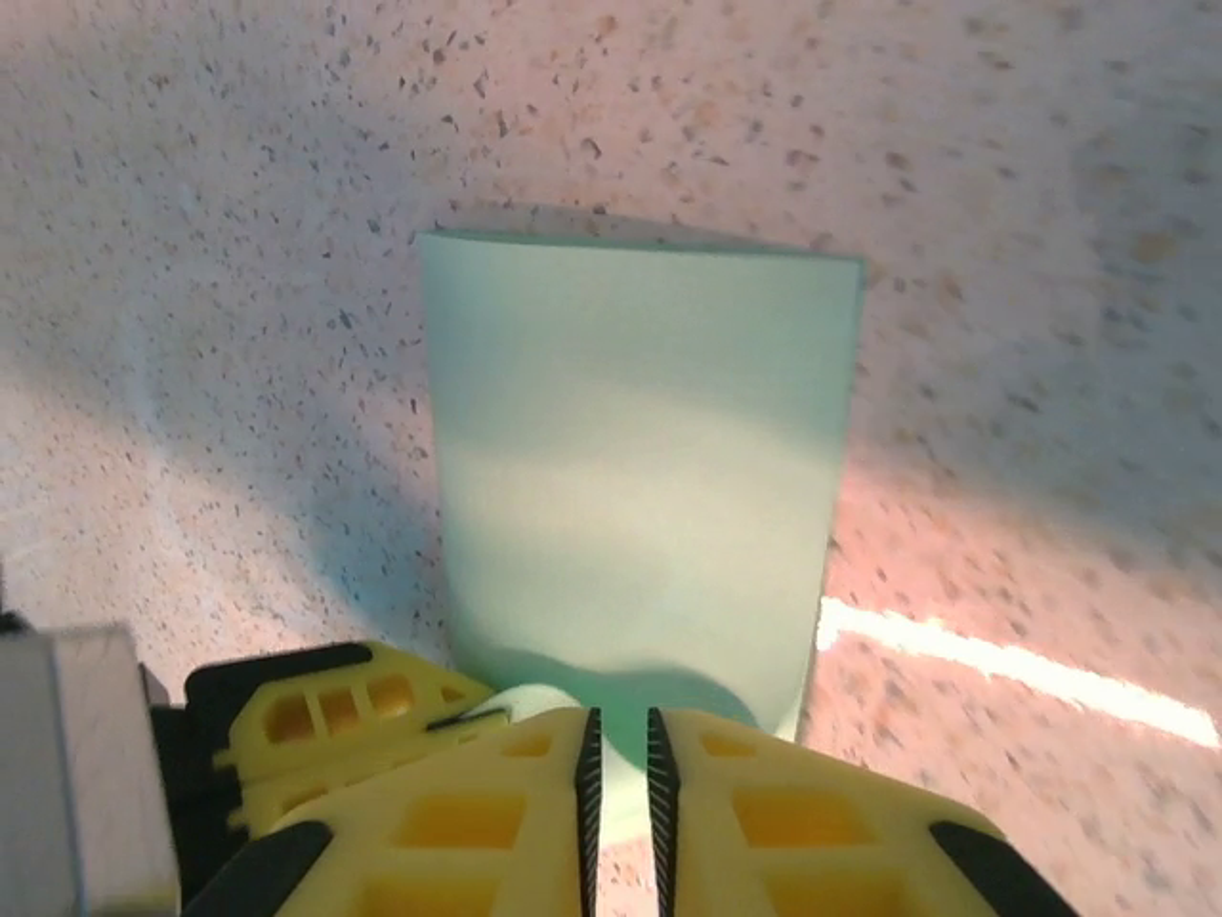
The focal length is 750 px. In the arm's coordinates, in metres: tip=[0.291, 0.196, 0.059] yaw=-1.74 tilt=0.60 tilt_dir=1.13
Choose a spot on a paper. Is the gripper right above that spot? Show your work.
Paper: at (631, 440)
Going straight down, the gripper lands at: (789, 579)
Offset right in the picture ≈ -0.034 m
Offset up in the picture ≈ 0.021 m
Picture right, in the arm's axes = (cos(yaw), sin(yaw)) = (cos(-1.74), sin(-1.74)) = (-0.168, -0.986)
Picture up, in the arm's axes = (-sin(yaw), cos(yaw)) = (0.986, -0.168)
Move = offset right · picture right + offset up · picture up = -0.034 · (-0.168, -0.986) + 0.021 · (0.986, -0.168) = (0.026, 0.030) m
Goal = tip + move = (0.291, 0.196) + (0.026, 0.030) = (0.317, 0.226) m
Length of the move = √(0.026² + 0.030²) = 0.040 m
Lined up (within 0.02 m)? 0.040 ≥ 0.02, so no
